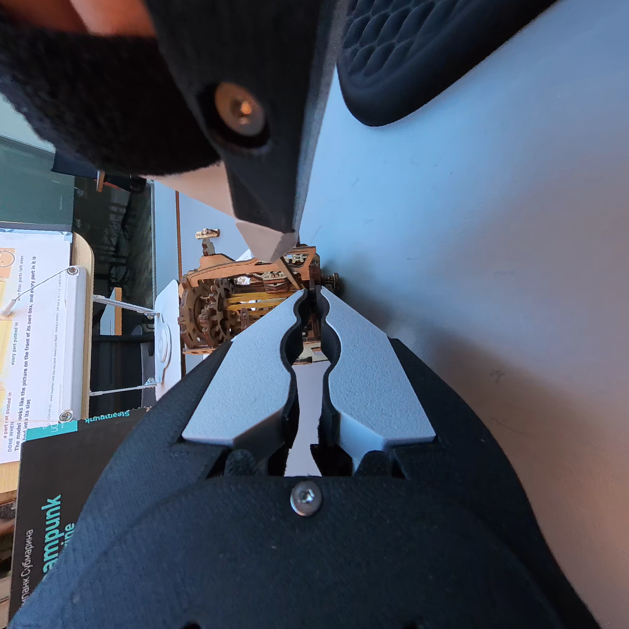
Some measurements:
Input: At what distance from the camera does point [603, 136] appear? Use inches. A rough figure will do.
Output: 4 inches
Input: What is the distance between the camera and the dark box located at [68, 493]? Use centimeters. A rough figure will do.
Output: 26 centimeters
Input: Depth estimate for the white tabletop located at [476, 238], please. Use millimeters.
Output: 129 millimeters
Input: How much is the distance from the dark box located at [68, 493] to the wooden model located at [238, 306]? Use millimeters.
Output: 291 millimeters
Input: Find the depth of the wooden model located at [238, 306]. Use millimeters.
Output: 154 millimeters
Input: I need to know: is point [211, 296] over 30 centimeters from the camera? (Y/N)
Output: N
